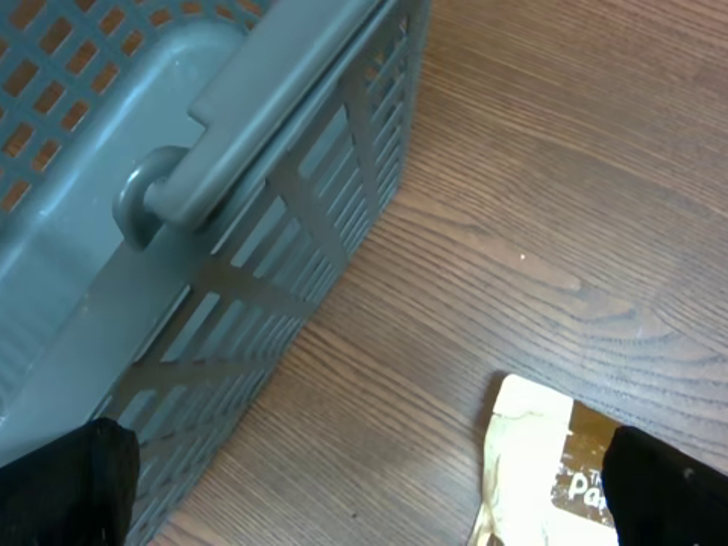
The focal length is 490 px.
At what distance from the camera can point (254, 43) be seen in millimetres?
114

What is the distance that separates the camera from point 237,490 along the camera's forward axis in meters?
0.348

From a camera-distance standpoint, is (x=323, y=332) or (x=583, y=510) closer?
(x=583, y=510)

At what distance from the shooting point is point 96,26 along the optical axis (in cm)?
34.2

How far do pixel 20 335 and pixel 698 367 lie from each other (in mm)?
483

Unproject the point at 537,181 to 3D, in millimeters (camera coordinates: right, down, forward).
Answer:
(129, -68, 364)

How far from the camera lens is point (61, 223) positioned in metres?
0.381

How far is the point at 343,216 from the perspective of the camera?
9.91 inches

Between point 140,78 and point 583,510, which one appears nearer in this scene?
point 583,510

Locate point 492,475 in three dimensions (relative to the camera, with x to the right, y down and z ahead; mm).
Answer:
(79, 125, 302)

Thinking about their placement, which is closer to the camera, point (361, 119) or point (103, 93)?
point (361, 119)

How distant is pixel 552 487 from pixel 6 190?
0.415m

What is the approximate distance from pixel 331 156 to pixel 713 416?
31.0 centimetres

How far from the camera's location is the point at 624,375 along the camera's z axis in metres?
0.330

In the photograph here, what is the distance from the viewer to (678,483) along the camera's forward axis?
7.4 cm

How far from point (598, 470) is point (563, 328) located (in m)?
0.095

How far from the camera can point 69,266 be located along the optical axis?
0.373m
